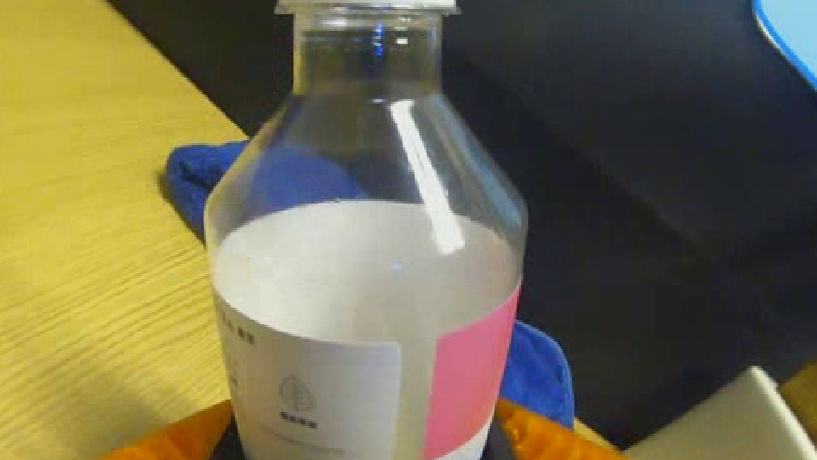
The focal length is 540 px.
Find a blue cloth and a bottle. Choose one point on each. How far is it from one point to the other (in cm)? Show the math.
Blue cloth: pixel (307, 181), depth ≈ 8.2 cm
Bottle: pixel (366, 218), depth ≈ 7.8 cm
Gap in the image plane ≈ 1.1 cm
Depth gap = 8.2 - 7.8 = 0.4 cm
Total distance = √(gap in the image plane² + depth gap²) = √(1.1² + 0.4²) = 1.2 cm
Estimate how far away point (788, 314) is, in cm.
33.0
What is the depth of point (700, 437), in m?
0.288
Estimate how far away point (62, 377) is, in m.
0.182
